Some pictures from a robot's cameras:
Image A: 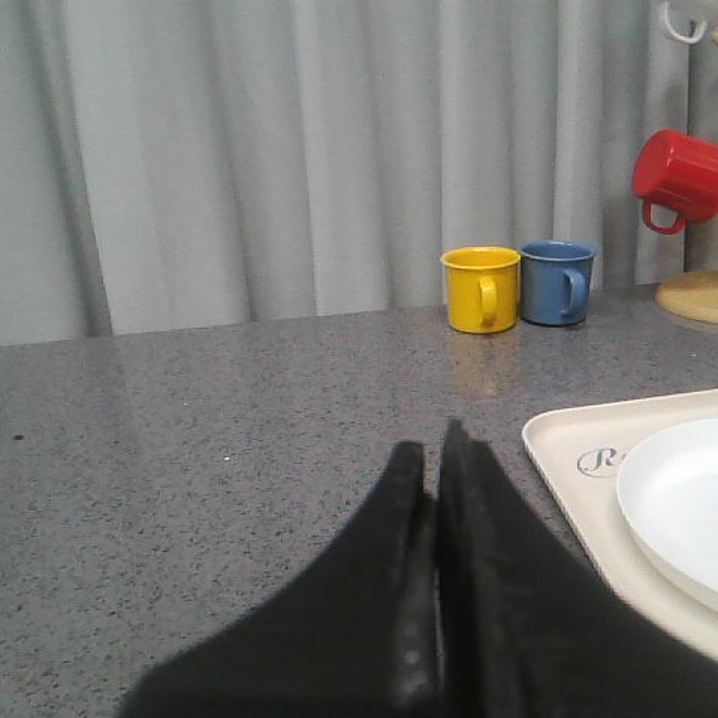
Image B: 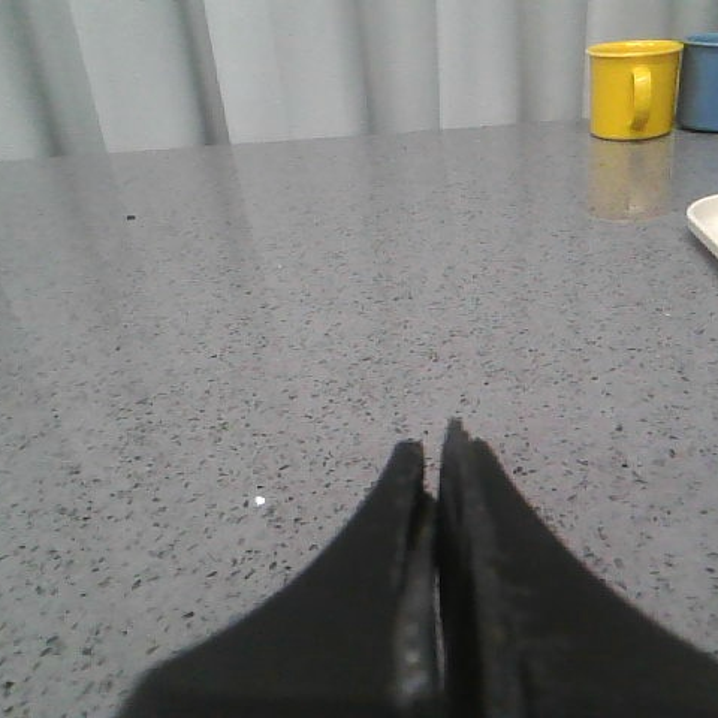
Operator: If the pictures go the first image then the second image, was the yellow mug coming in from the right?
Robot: no
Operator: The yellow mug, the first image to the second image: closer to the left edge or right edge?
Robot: right edge
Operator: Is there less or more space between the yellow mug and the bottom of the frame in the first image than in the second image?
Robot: less
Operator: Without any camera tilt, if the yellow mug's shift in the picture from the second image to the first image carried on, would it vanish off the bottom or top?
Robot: bottom
